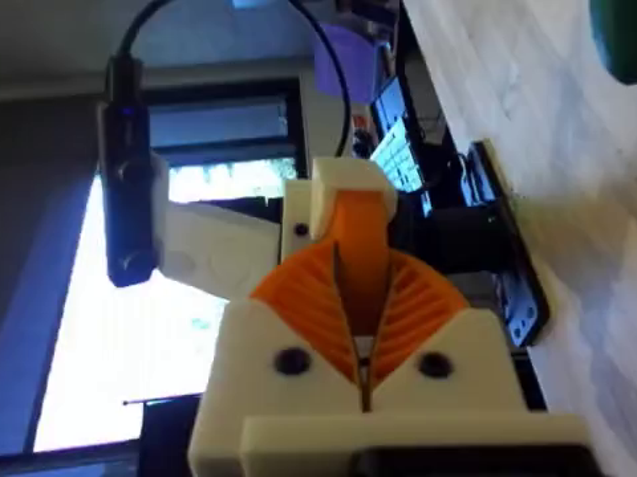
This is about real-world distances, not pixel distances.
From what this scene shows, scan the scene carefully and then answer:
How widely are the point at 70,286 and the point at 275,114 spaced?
4.814 ft

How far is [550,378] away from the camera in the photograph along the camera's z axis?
37.8 cm

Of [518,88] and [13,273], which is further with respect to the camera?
[13,273]

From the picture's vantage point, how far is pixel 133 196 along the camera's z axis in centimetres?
32.5

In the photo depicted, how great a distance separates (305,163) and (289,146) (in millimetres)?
179

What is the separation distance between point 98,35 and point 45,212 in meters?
0.995

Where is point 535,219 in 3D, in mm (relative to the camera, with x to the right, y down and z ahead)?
(173, -15, 374)

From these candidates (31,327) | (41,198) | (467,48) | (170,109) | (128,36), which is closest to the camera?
(128,36)

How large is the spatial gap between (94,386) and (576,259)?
2.587m

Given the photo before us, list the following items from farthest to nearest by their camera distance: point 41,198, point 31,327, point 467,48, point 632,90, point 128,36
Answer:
point 41,198 → point 31,327 → point 467,48 → point 128,36 → point 632,90

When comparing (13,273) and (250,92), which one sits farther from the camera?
(250,92)

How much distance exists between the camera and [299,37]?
2.698 metres

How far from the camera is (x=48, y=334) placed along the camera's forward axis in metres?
2.466

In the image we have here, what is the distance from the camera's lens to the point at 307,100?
112.17 inches

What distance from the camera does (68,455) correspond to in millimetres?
2174

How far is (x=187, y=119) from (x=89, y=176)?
2.102 feet

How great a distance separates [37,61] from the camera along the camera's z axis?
279.2 cm

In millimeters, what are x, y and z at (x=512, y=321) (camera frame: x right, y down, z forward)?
(171, 73, 415)

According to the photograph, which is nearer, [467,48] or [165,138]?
[467,48]

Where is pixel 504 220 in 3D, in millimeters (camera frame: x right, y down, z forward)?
(165, -16, 417)

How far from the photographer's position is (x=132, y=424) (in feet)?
7.915

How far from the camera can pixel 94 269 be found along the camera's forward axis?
2676 millimetres

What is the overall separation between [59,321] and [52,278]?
0.761 ft
